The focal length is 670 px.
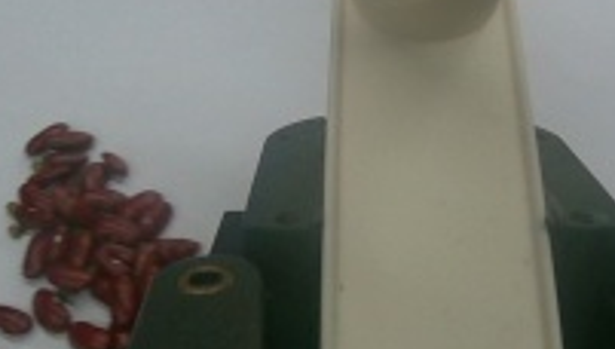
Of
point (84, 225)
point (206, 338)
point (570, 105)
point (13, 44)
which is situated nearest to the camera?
point (206, 338)

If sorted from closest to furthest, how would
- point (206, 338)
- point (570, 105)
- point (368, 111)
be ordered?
point (206, 338), point (368, 111), point (570, 105)

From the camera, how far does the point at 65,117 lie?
257mm

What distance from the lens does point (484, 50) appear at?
3.51 inches

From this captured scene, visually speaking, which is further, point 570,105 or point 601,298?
point 570,105

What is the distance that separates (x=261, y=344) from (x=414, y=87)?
40 mm

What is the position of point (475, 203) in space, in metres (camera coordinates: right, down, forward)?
(0.020, 0.003, 0.078)

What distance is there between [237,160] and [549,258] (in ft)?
0.58

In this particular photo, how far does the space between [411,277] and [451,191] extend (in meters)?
0.01

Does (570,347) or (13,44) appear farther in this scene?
(13,44)

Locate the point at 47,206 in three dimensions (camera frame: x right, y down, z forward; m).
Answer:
(-0.085, 0.011, 0.226)

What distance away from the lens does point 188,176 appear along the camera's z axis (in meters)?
0.24

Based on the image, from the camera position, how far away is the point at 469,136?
0.08 m

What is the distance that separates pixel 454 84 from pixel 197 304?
0.04 meters

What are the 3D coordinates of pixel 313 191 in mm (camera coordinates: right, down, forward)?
(1, 2, 88)

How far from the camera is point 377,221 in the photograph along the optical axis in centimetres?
7.8

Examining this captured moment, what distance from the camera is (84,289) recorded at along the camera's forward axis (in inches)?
8.17

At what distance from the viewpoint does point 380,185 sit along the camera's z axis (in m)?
0.08

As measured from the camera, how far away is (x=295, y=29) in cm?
28.7

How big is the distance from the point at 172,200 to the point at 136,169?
2.0 centimetres

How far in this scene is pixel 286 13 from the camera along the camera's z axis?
0.964 feet

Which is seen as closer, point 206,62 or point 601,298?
point 601,298
